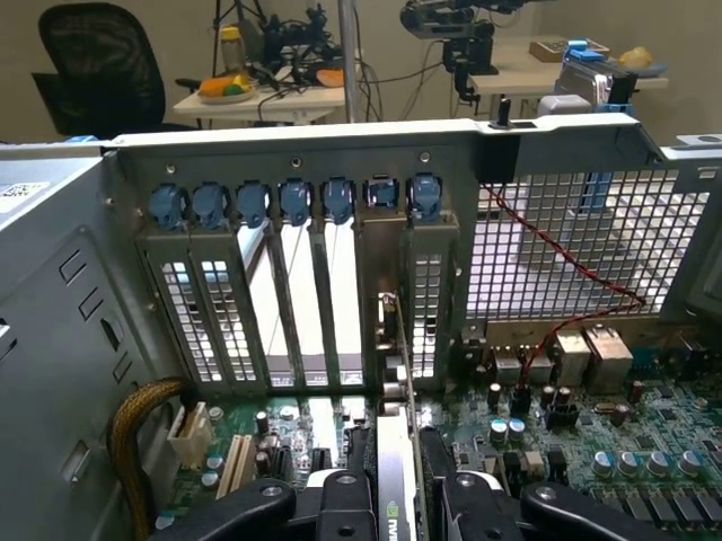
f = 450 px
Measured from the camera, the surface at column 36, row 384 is 0.147 metres away.
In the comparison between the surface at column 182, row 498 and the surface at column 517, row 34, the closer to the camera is the surface at column 182, row 498.
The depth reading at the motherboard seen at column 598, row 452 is 0.222 metres.
